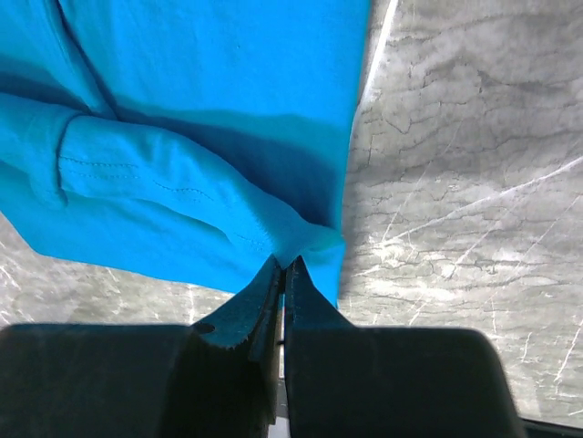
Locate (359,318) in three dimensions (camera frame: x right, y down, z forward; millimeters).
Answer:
(42, 70, 247)

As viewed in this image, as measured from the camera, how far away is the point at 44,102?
0.538 feet

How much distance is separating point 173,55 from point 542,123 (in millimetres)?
136

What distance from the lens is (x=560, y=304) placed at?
0.617ft

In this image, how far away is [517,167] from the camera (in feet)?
0.456

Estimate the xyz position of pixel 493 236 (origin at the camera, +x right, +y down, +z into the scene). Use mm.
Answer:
(91, 9, 167)

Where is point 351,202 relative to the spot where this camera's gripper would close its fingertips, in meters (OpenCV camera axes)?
(0.031, -0.026, 0.024)

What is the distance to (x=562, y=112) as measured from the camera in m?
0.121

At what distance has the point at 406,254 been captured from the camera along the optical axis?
0.622ft

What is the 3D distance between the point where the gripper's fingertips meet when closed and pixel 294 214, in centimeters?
2.1

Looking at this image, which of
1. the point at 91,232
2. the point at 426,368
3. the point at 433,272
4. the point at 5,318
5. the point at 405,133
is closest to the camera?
the point at 426,368

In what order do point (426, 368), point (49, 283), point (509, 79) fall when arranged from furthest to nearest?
point (49, 283)
point (509, 79)
point (426, 368)

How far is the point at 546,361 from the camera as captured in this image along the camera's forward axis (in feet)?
0.753

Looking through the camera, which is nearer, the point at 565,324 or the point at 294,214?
the point at 294,214

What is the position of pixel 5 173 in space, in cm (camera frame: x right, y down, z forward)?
(-16.3, -2.4, 19.6)

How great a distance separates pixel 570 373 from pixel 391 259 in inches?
6.10

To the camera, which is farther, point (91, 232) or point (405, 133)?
point (91, 232)

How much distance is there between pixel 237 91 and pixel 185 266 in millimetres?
126

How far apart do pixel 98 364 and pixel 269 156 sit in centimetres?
13.2

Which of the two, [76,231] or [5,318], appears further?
[5,318]

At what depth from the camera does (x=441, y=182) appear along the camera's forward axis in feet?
0.501

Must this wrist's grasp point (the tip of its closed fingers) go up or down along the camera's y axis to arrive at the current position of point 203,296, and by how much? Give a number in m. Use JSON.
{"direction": "down", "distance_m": 0.043}

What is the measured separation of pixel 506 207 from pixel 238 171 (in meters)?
0.117

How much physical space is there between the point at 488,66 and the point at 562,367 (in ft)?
0.704

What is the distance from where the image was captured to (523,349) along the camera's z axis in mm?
226

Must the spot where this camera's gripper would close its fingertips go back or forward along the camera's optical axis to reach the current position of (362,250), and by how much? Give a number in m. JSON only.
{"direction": "forward", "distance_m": 0.047}

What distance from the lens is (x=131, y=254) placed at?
0.227 m
